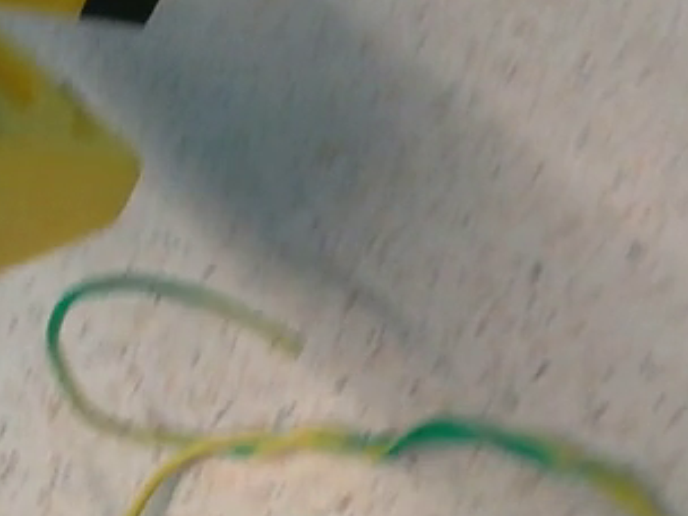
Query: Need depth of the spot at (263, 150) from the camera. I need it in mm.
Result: 287
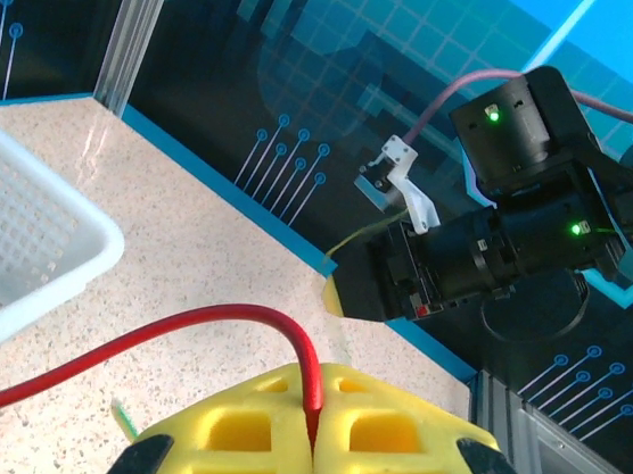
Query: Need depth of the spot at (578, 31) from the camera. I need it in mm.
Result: 486
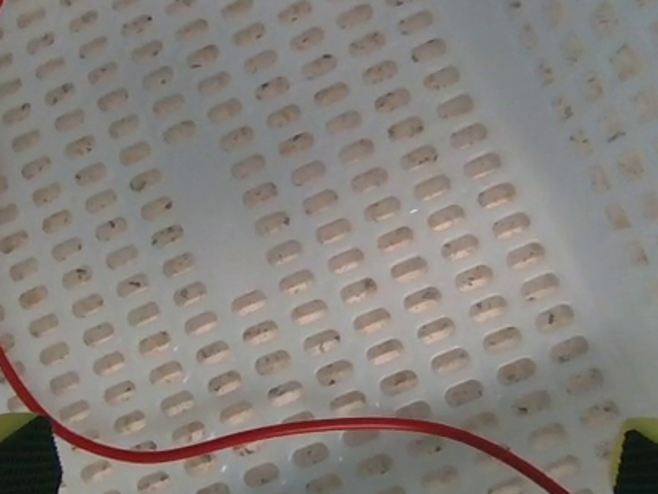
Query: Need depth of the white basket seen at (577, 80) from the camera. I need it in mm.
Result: 151
